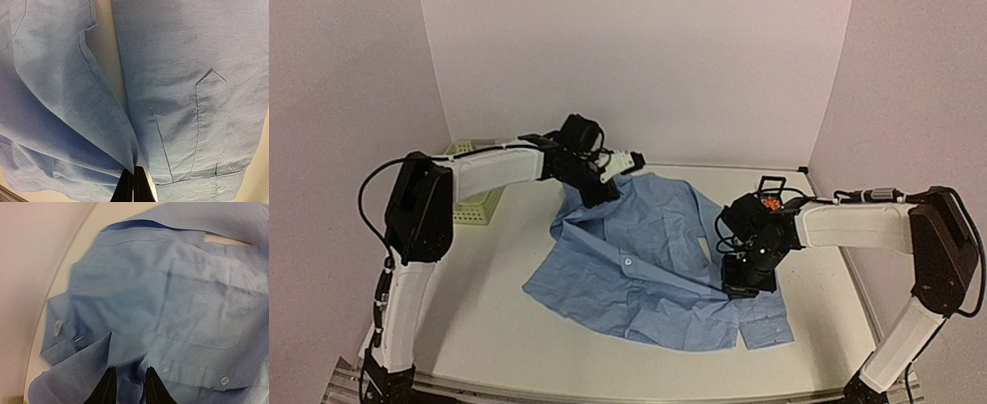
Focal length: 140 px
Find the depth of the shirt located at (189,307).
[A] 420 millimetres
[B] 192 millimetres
B

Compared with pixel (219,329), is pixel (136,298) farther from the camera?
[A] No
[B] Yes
B

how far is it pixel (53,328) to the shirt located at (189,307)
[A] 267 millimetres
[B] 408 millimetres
A

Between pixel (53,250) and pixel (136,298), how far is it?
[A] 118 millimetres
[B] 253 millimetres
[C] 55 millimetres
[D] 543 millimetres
B

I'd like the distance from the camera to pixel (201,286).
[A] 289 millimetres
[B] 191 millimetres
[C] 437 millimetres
B

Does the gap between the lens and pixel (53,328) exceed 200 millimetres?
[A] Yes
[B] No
A

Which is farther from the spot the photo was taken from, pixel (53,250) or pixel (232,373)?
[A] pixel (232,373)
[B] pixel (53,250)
B

